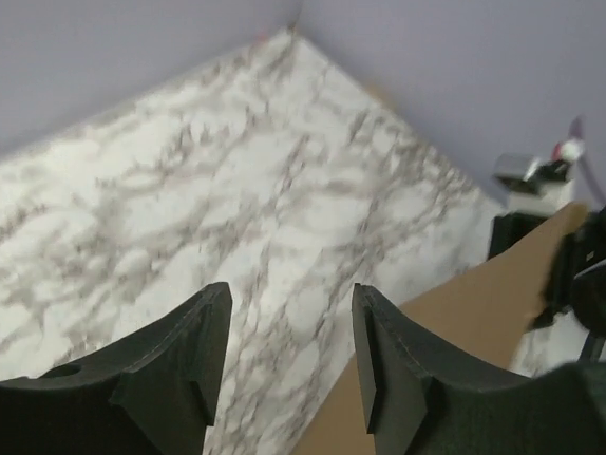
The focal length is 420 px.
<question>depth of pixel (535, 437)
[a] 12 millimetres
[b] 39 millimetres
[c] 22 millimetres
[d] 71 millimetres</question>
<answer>b</answer>
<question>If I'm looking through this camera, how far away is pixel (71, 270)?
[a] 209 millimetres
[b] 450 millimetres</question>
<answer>b</answer>
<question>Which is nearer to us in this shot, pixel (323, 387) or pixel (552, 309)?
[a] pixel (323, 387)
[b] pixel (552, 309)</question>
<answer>b</answer>
